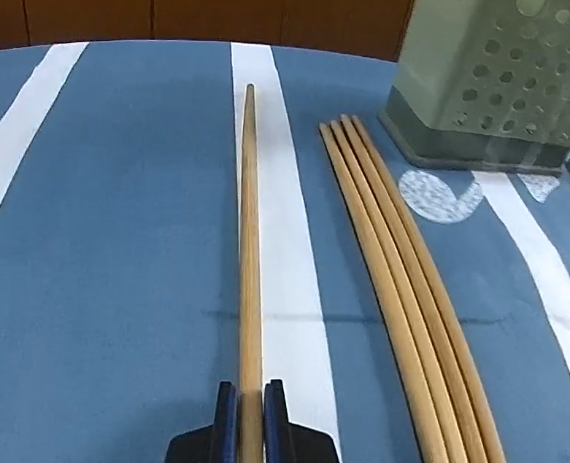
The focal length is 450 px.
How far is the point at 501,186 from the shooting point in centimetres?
23.9

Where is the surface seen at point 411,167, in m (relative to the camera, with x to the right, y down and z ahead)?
(0.067, -0.035, 0.233)

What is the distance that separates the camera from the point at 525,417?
137 mm

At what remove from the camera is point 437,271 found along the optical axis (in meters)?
0.180

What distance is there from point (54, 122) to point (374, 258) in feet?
0.577

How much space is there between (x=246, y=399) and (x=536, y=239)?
0.567ft

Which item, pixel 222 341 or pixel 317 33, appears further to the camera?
pixel 317 33

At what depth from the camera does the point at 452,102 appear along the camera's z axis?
20.8 centimetres

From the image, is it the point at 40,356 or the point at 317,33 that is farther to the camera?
the point at 317,33

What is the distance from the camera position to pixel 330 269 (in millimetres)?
170

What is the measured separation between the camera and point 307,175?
0.209 meters

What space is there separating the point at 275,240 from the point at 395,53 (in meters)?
1.384

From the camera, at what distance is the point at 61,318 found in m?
0.136

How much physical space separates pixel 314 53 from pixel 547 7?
0.591 ft

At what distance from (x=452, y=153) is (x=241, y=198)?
4.82 inches

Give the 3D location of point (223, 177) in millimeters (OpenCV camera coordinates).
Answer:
(-27, -24, 198)

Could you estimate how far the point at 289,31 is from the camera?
1.277 meters

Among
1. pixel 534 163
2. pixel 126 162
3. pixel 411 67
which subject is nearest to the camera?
pixel 126 162

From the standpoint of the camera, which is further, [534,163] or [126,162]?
[534,163]

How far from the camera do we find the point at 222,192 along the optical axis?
0.191 metres

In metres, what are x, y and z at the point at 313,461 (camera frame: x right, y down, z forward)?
(0.006, 0.045, 0.081)

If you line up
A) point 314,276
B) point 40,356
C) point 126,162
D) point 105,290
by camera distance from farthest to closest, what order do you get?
point 126,162 > point 314,276 > point 105,290 > point 40,356

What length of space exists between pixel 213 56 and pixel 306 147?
115mm
